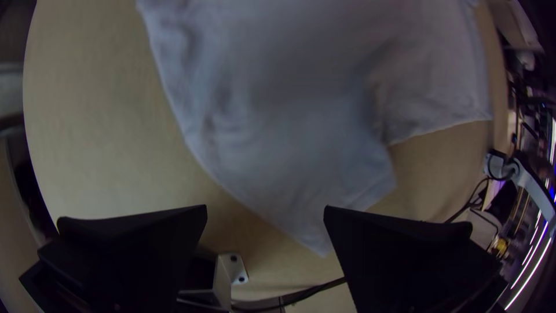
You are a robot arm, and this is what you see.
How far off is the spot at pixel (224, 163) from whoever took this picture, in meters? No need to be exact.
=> Approx. 0.18 m.
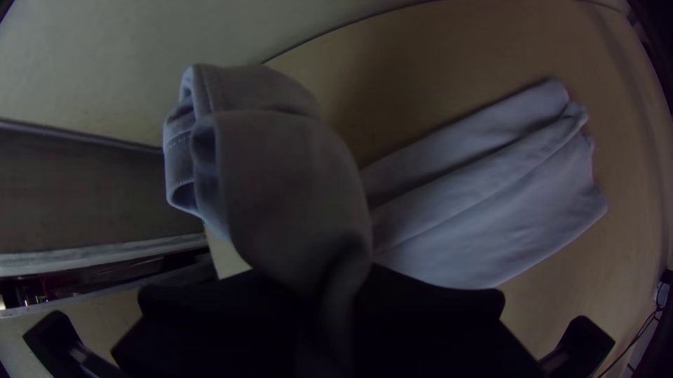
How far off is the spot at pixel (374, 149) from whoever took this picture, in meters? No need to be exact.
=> Approx. 0.27 m.
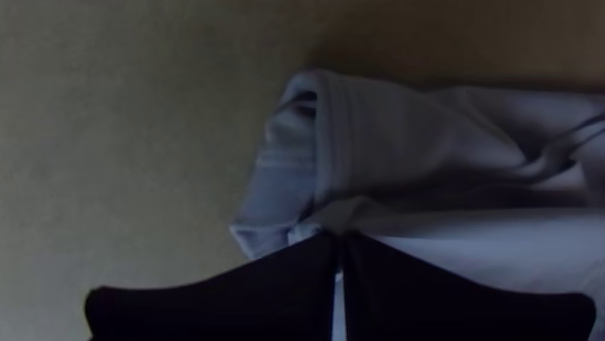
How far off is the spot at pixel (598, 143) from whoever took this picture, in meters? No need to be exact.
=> Approx. 0.14 m.
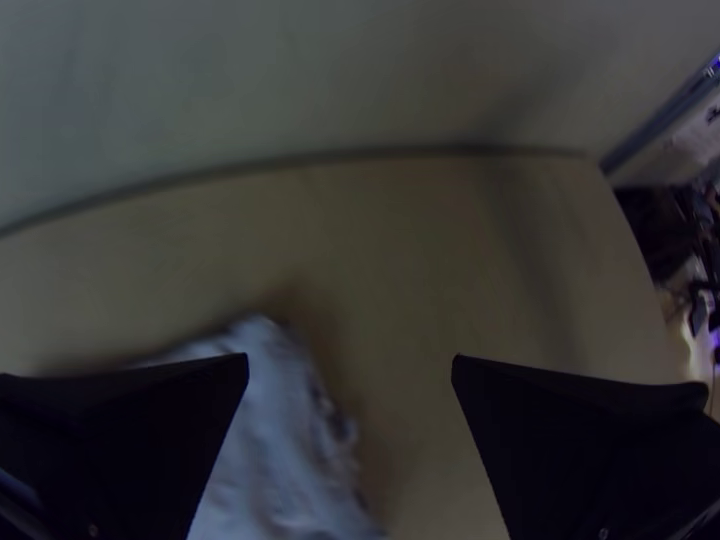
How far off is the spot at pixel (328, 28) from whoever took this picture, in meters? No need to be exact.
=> Approx. 0.22 m.
